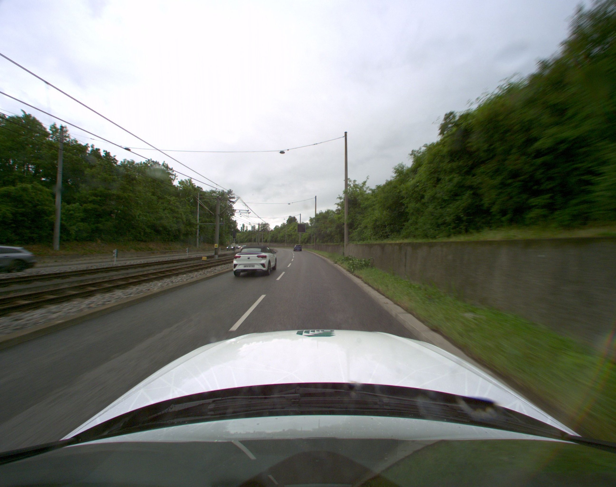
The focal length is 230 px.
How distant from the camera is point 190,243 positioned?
46.3m

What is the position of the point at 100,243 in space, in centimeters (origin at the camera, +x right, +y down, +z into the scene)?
(-2411, 14, 2625)

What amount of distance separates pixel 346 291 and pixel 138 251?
32.7 m

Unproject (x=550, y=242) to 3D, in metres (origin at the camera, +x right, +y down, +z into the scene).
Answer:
(3.56, 0.00, 3.45)

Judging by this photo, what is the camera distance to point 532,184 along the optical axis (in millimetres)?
5865

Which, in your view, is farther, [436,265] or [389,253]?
[389,253]

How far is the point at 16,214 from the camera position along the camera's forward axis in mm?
18649

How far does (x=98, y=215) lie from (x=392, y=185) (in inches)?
1256

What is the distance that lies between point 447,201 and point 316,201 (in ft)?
143

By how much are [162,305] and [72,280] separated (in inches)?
256

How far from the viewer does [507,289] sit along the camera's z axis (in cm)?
405

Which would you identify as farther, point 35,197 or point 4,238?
point 35,197

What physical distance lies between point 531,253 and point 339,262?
1237 centimetres

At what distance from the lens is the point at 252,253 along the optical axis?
34.5 feet

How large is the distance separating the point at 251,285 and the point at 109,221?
30613 millimetres

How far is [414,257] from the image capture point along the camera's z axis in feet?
24.6

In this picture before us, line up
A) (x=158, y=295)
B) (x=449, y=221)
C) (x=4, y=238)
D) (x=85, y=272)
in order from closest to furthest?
1. (x=158, y=295)
2. (x=449, y=221)
3. (x=85, y=272)
4. (x=4, y=238)

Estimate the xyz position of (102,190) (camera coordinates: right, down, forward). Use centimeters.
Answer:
(-2294, -553, 2521)

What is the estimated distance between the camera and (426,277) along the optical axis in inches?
258

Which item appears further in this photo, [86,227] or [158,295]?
[86,227]

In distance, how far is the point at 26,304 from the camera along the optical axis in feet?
20.8

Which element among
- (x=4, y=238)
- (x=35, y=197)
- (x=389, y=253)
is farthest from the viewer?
(x=35, y=197)

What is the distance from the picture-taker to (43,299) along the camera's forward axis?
5.90 metres
